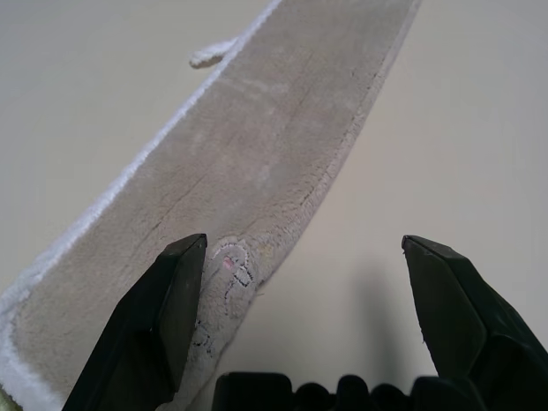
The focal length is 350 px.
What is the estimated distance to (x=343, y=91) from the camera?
0.705ft

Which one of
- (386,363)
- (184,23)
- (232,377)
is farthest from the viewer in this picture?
(184,23)

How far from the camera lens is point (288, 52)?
22.8 cm

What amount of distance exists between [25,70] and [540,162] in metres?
0.399

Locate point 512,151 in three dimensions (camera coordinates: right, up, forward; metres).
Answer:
(0.132, 0.030, 0.192)

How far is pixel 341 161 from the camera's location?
19.5 centimetres

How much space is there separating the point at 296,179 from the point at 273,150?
23 mm

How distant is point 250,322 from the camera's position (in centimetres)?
16.2

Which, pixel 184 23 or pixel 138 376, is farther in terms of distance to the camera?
pixel 184 23

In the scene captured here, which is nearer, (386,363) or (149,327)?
(149,327)

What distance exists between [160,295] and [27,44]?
377 mm

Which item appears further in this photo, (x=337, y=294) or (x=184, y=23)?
(x=184, y=23)

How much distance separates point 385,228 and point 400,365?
6.5 centimetres

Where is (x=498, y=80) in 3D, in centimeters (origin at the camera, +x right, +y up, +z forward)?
(14.4, 8.0, 22.2)

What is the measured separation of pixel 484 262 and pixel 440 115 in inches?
3.83

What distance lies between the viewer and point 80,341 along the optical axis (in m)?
0.144

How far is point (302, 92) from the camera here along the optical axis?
21.1 centimetres

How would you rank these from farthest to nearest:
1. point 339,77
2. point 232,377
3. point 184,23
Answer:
1. point 184,23
2. point 339,77
3. point 232,377

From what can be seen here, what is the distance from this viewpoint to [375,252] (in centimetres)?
17.2

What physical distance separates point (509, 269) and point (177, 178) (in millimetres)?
167

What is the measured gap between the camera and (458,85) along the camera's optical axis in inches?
8.85

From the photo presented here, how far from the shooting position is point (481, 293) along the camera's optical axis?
0.084 meters

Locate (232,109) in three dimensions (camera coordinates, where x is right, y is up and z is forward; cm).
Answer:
(-2.4, 5.6, 20.6)
